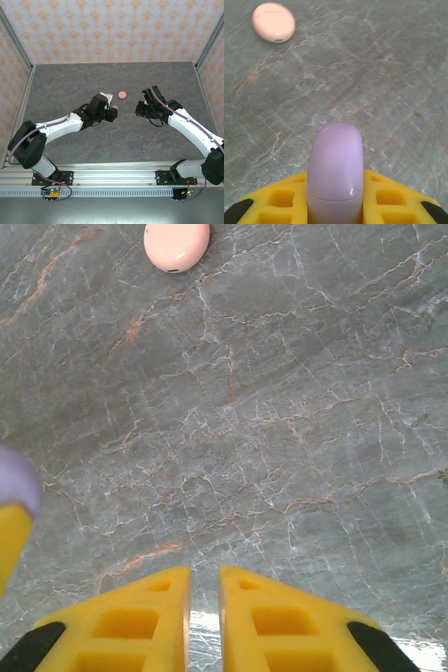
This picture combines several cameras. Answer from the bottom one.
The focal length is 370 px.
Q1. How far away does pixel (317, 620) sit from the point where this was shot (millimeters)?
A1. about 65 millimeters

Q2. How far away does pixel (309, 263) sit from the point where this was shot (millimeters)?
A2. about 237 millimeters

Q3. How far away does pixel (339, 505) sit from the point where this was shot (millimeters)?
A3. about 228 millimeters

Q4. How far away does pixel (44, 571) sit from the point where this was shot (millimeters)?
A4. about 306 millimeters

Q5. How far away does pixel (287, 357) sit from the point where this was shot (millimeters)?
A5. about 241 millimeters

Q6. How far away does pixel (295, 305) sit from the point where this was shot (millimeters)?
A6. about 240 millimeters

